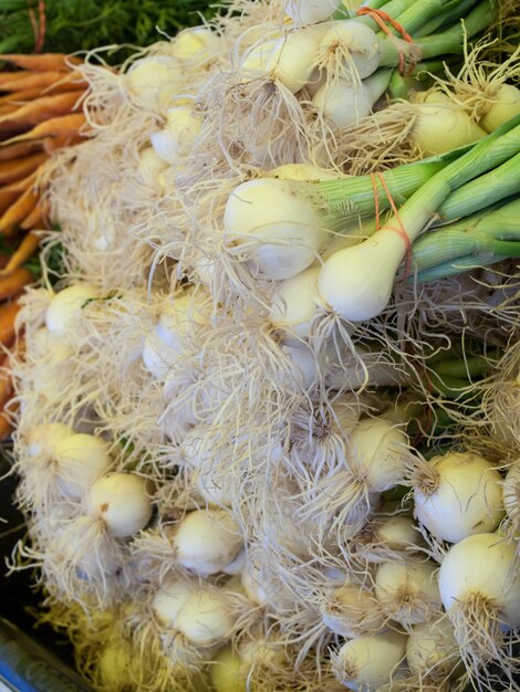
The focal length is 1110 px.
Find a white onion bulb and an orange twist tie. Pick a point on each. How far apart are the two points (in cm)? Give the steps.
White onion bulb: at (207, 541), depth ≈ 72.0 cm
Orange twist tie: at (396, 216), depth ≈ 58.2 cm
Offset across the image ≈ 22.1 cm
Depth offset = 72.0 − 58.2 = 13.8 cm
Straight-line distance = √(offset across the image² + depth offset²) = √(22.1² + 13.8²) = 26.1 cm
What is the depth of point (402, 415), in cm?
64.8
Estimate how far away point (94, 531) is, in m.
0.747
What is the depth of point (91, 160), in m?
0.839
